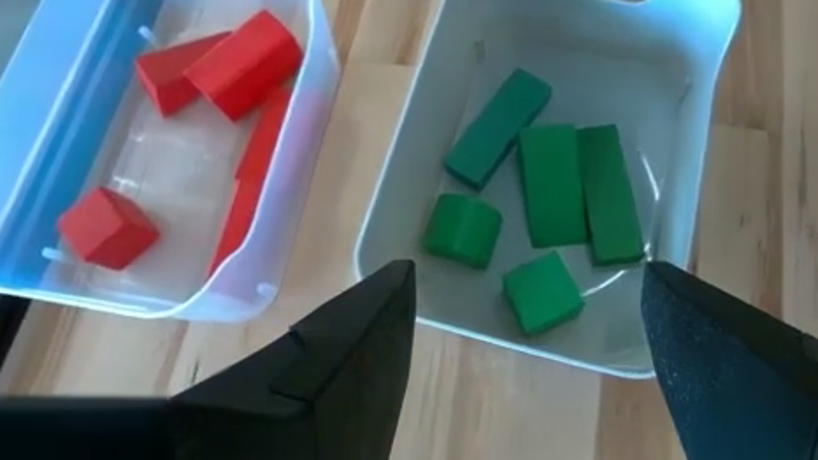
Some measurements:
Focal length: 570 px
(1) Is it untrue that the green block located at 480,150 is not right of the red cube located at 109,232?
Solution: Yes
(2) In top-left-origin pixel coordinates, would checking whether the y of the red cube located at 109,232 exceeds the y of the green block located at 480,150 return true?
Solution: Yes
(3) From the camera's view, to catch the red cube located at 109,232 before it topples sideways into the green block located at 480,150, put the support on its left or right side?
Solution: Right
